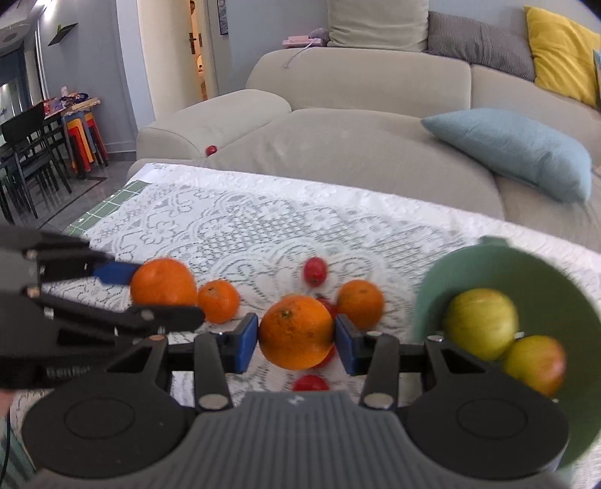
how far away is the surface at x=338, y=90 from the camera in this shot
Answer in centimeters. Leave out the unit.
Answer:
100.3
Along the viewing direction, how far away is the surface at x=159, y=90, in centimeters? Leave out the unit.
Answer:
194.5
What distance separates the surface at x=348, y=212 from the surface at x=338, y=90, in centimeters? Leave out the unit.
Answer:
85.4
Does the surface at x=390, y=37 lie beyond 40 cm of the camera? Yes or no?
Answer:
Yes
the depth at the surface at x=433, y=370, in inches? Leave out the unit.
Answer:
2.6
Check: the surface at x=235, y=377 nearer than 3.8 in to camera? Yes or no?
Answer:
No
